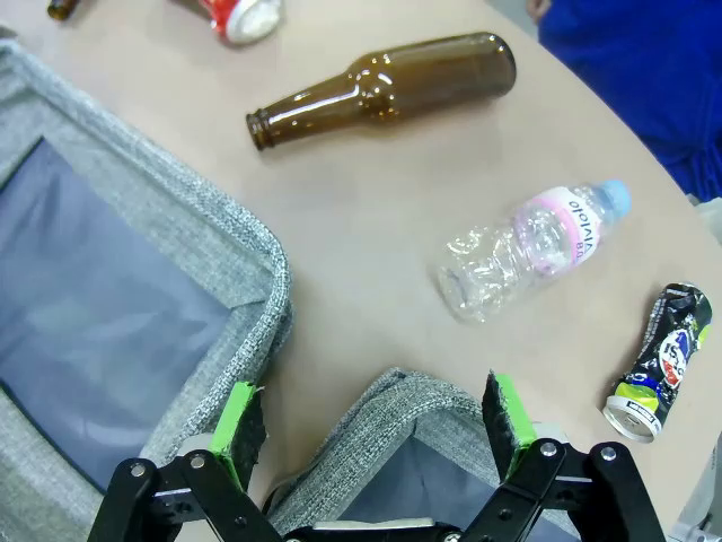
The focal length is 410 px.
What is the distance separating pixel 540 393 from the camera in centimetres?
27.8

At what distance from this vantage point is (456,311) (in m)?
0.275

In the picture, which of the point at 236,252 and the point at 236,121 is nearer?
the point at 236,252

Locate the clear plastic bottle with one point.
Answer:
(530, 248)

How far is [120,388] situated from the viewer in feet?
0.748

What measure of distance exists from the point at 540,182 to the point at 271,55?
0.235 meters

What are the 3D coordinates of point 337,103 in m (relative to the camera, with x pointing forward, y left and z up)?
(0.244, 0.015, 0.112)

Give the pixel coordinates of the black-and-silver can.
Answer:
(659,361)

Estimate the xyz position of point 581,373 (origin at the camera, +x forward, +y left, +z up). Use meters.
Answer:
(0.285, -0.173, -0.074)

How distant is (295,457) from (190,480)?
178 millimetres

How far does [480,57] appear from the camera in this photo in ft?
0.825

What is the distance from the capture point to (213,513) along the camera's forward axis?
0.238 ft

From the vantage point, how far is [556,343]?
0.285 meters

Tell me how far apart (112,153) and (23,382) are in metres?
0.176

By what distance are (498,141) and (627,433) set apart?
27.0 cm

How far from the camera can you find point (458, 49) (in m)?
0.249

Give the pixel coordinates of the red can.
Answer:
(238,12)

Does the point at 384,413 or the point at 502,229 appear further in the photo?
the point at 502,229

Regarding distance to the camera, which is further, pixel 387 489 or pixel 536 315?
pixel 536 315

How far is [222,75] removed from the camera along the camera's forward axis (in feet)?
0.898
